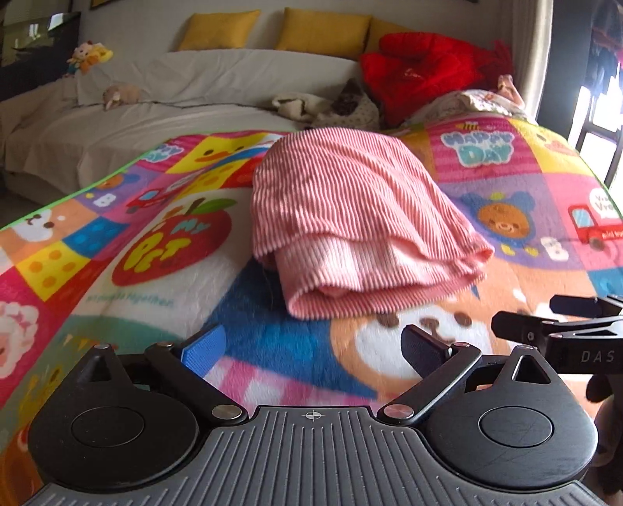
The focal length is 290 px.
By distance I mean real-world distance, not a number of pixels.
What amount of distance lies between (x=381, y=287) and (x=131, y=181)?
1.882 ft

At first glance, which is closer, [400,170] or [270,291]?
[270,291]

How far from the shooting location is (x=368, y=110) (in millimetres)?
794

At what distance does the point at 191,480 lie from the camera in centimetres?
3.8

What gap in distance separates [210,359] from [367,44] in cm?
132.2

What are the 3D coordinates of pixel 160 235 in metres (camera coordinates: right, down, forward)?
(-0.145, -0.021, 0.252)

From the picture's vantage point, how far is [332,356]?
160mm

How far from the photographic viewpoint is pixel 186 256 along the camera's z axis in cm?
21.3

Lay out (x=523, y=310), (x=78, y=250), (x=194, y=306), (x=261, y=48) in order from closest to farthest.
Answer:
(x=194, y=306) < (x=523, y=310) < (x=78, y=250) < (x=261, y=48)

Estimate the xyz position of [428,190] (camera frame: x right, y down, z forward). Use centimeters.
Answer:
(11.5, -6.7, 26.7)

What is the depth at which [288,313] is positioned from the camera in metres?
0.18

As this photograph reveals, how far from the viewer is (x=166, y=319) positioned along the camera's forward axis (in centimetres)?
15.9

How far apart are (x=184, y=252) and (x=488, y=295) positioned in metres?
0.26

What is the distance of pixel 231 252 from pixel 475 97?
2.639 ft

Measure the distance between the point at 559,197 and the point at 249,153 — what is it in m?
0.50

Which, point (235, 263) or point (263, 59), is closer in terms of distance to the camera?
point (235, 263)

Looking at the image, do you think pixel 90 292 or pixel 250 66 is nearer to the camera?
pixel 90 292

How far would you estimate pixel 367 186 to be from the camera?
0.697ft

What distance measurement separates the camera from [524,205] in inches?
13.87

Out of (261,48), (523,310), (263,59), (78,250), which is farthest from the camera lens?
(261,48)

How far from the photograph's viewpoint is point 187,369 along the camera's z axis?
0.260ft

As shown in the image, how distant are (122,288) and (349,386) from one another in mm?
180

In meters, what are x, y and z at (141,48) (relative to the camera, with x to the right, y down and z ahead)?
(-1.028, -1.262, 1.183)
